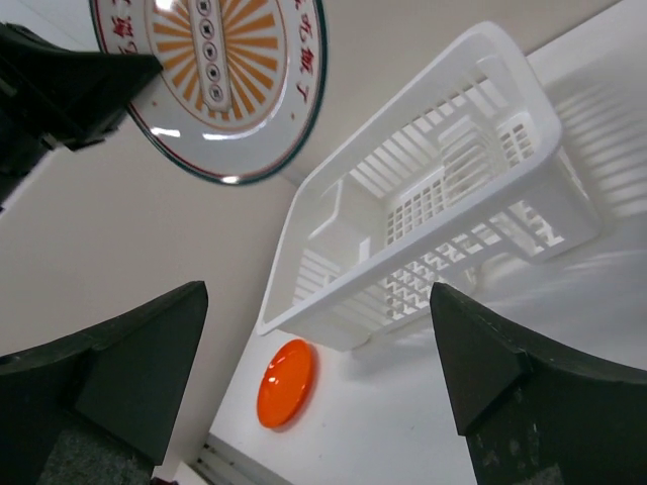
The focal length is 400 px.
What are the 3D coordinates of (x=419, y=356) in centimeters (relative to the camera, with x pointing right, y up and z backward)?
(10.5, -14.2, -48.2)

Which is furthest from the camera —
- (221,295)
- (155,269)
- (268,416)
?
(221,295)

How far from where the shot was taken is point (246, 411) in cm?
75.6

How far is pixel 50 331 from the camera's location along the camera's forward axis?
0.77 m

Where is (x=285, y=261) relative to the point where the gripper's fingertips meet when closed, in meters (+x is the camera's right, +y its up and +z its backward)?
(-0.067, -0.014, -0.468)

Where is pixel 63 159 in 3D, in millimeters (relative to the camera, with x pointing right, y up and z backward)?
(-578, 173, -842)

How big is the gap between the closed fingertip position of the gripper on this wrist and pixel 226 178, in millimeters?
179

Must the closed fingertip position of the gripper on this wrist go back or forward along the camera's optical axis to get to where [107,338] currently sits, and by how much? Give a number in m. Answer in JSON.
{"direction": "back", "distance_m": 0.060}

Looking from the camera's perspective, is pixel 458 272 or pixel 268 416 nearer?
pixel 458 272

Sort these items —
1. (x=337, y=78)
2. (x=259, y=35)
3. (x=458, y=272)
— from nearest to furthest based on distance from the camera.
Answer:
1. (x=259, y=35)
2. (x=458, y=272)
3. (x=337, y=78)

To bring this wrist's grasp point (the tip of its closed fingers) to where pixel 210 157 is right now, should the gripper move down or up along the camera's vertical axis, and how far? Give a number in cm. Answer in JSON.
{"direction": "up", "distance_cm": 8.3}

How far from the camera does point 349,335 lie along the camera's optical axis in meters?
0.56

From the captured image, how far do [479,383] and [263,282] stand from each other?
0.97 meters

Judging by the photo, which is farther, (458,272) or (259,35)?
(458,272)

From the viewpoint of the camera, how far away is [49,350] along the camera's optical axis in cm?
8.2

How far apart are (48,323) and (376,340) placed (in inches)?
25.69

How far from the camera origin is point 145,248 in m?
0.90

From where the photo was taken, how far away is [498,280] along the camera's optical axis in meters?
0.45

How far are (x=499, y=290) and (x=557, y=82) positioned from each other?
1.040 feet

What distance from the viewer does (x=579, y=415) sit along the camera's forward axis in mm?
60

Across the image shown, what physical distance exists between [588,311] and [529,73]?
22.1 centimetres

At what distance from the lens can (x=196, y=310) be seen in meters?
0.14

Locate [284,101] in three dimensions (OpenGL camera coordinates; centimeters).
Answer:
(-3.1, 9.0, -25.8)

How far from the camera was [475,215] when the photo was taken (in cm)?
33.6

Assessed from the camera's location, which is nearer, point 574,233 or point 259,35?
point 259,35

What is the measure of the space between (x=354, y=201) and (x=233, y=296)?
1.561ft

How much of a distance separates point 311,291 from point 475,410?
51.6 cm
